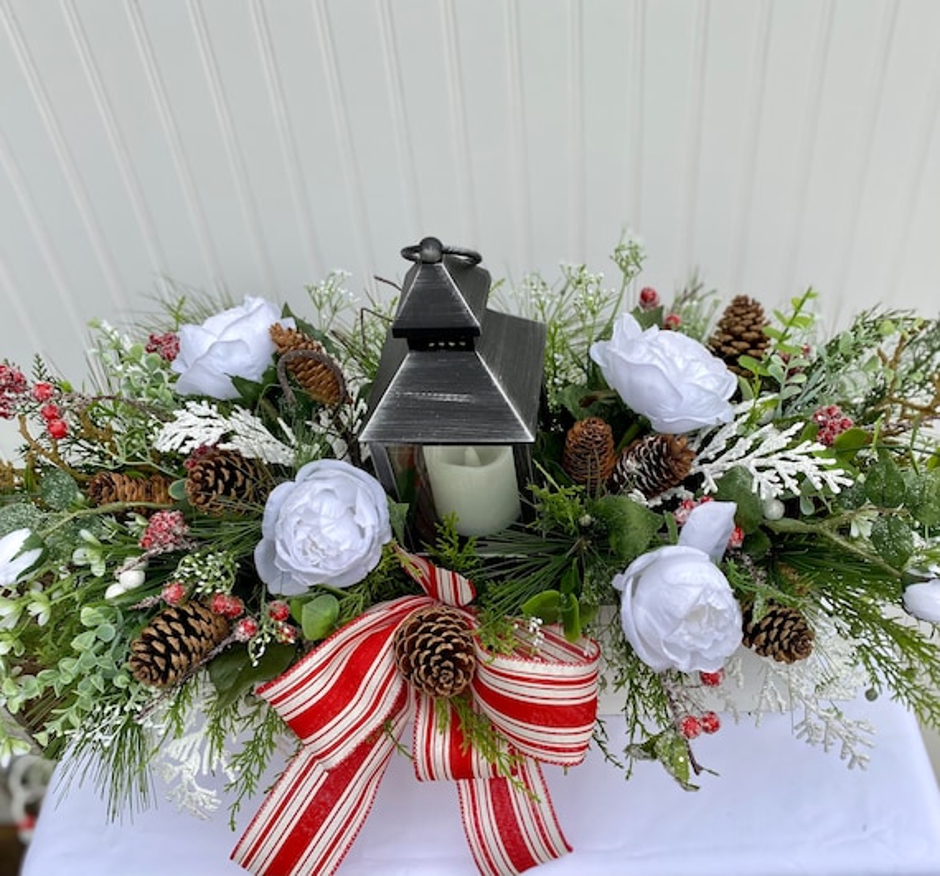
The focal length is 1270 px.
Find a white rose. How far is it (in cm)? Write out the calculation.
Position in the image: (665, 376)
Opposite edges: (597, 342), (731, 414)
Span in pixels = sqrt((731 - 597)^2 + (414 - 342)^2) = 152 px
Real span: about 9.8 cm
Distance = focal length * real span / span in pixels = 1270 * 9.8 / 152 = 81.9 cm
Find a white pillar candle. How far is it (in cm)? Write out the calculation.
Position in the image: (474, 487)
Opposite edges: (424, 447), (515, 520)
Span in pixels = sqrt((515 - 424)^2 + (520 - 447)^2) = 117 px
Real span: about 7.8 cm
Distance = focal length * real span / span in pixels = 1270 * 7.8 / 117 = 84.7 cm
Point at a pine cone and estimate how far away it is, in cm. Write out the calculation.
Position in the image: (175, 644)
Opposite edges: (132, 673), (220, 614)
Span in pixels = sqrt((220 - 132)^2 + (673 - 614)^2) = 106 px
Real span: about 6.7 cm
Distance = focal length * real span / span in pixels = 1270 * 6.7 / 106 = 80.3 cm
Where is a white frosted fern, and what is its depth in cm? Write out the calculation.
Position in the image: (223, 434)
Opposite edges: (164, 426), (292, 444)
Span in pixels = sqrt((292 - 164)^2 + (444 - 426)^2) = 129 px
Real span: about 8.9 cm
Distance = focal length * real span / span in pixels = 1270 * 8.9 / 129 = 87.6 cm
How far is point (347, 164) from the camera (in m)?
1.034
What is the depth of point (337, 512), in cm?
79.6
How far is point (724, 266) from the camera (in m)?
1.095
